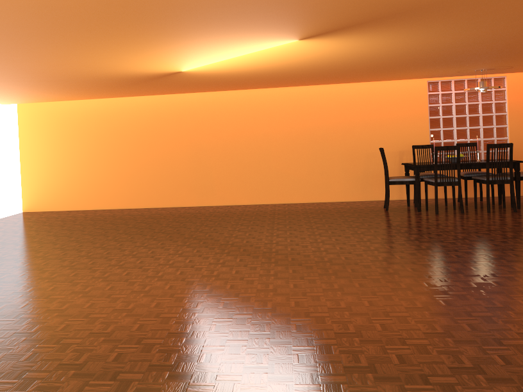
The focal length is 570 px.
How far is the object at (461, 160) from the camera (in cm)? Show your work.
Edges: (441, 160), (472, 160)
Physical size: about 40.3 cm
Apparent size = 472 - 441 = 31 px
Depth = focal length * physical size / apparent size = 570 * 40.3 / 31 = 741.0 cm
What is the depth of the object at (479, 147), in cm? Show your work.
Edges: (478, 135), (480, 159)
Physical size: about 30.3 cm
Apparent size = sqrt((480 - 478)^2 + (159 - 135)^2) = 24 px
Depth = focal length * physical size / apparent size = 570 * 30.3 / 24 = 719.6 cm
